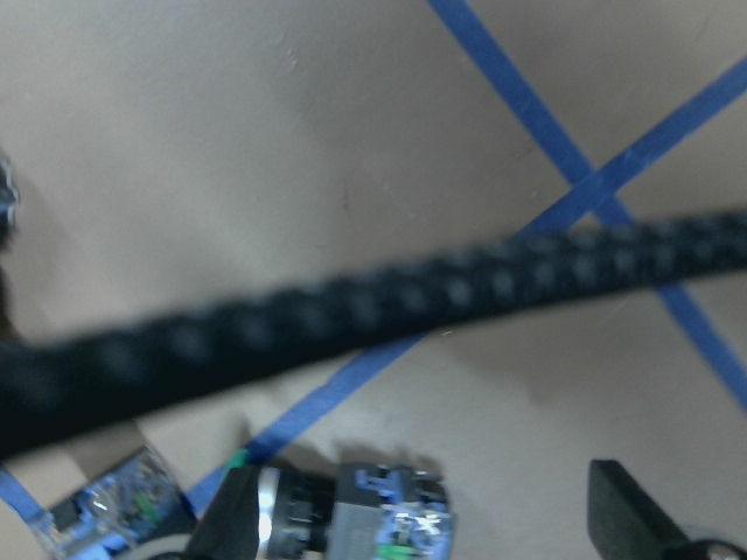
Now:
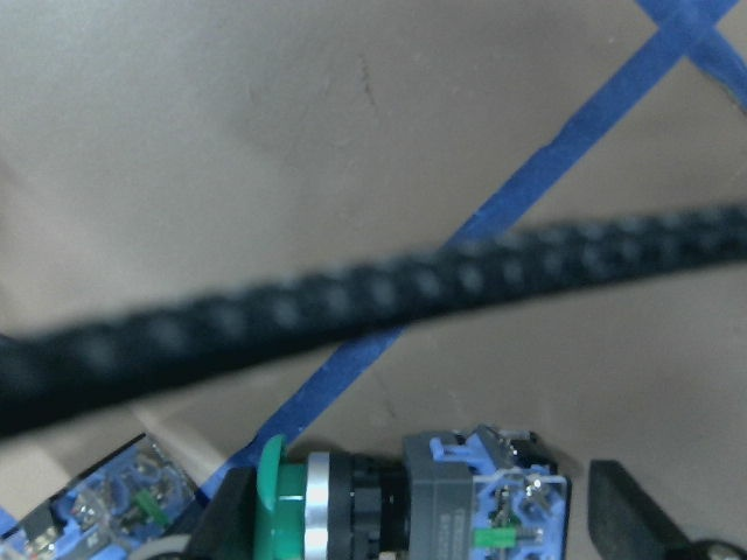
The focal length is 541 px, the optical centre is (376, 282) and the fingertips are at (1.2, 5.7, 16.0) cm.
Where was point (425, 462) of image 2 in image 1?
[349, 487]
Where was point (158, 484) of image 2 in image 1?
[152, 489]
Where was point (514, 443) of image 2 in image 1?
[422, 482]
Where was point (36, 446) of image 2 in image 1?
[63, 450]
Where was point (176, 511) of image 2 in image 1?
[165, 511]
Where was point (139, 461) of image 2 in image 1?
[140, 469]
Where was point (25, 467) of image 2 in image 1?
[51, 467]
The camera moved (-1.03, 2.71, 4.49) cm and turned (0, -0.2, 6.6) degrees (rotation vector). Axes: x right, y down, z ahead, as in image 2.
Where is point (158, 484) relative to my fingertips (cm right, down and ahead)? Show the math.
Match in image 1: (152, 489)
Lens distortion: small
Without the rotation = (152, 489) rotated by (0, 0.2, -6.6) degrees = (179, 513)
Parallax in y = 513 - 484 = 29 px
Pixels from centre = 513 - 282 = 231 px
Depth = (focal length * move down - pixels from centre * move ahead) / parallax = (541 * 2.71 - 231 * 4.49) / 29 = (1466.11 - 1037.19) / 29 = 428.92 / 29 = 14.8 cm
Right of the camera = (x - centre x) * depth / focal length = (158 - 376) * 14.8 / 541 = -6.0 cm
Down from the camera = (y - centre y) * depth / focal length = (484 - 282) * 14.8 / 541 = 5.5 cm
From the fingertips = (right, down, depth) - fingertips = (-6.0, 5.5, 14.8) - (1.2, 5.7, 16.0) = (-7.2, -0.2, -1.2) cm
Would the fingertips close on that exact spot? no
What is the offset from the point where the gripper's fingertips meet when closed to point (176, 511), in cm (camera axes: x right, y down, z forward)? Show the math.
Match in image 1: (165, 511)
Lens distortion: small
Without the rotation = (165, 511) rotated by (0, 0.2, -6.6) degrees = (195, 533)
Parallax in y = 533 - 511 = 22 px
Pixels from centre = 533 - 282 = 251 px
Depth = (focal length * move down - pixels from centre * move ahead) / parallax = (541 * 2.71 - 251 * 4.49) / 22 = (1466.11 - 1126.99) / 22 = 339.12 / 22 = 15.4 cm
Right of the camera = (x - centre x) * depth / focal length = (176 - 376) * 15.4 / 541 = -5.7 cm
Down from the camera = (y - centre y) * depth / focal length = (511 - 282) * 15.4 / 541 = 6.5 cm
From the fingertips = (right, down, depth) - fingertips = (-5.7, 6.5, 15.4) - (1.2, 5.7, 16.0) = (-6.9, 0.8, -0.6) cm
Would the fingertips close on that exact spot? no
